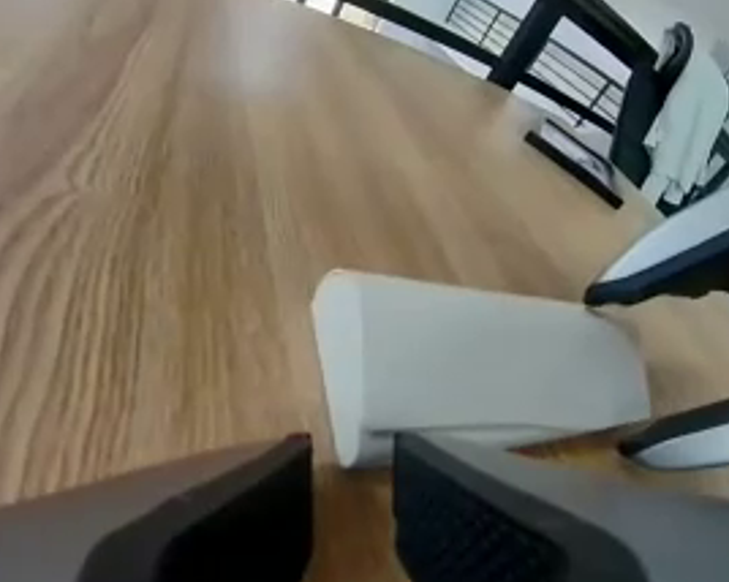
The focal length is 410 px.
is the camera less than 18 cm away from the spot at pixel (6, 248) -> yes
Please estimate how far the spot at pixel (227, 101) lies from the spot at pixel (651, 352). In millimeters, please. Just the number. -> 326
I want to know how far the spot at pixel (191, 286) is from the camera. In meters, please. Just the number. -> 0.140
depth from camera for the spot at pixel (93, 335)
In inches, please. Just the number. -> 4.4
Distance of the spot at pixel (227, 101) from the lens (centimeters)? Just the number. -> 22.7
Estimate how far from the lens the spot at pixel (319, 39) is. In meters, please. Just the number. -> 0.388
